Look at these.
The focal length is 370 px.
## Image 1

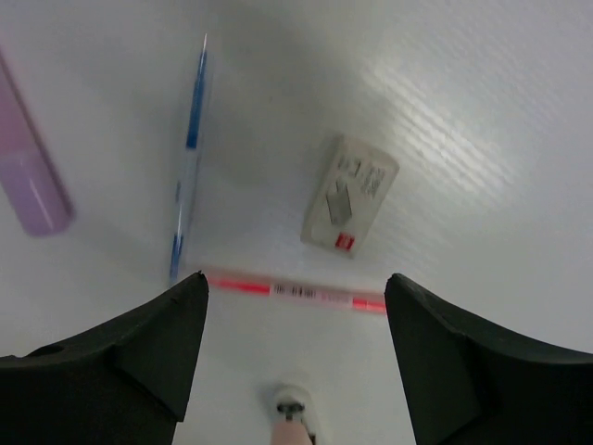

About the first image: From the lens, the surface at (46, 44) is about 17.0cm away.
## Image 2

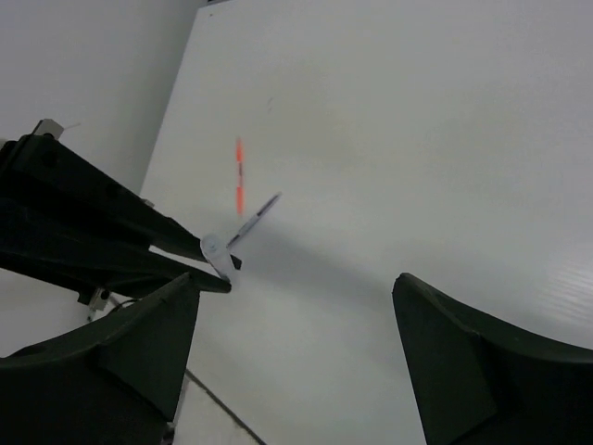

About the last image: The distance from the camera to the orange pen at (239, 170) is 63.2cm.
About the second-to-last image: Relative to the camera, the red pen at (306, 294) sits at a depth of 21.6cm.
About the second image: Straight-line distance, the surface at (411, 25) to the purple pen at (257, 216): 34.2cm.
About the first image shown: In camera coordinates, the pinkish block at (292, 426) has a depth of 23.2cm.
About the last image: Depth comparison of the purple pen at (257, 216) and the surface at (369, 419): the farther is the purple pen at (257, 216).
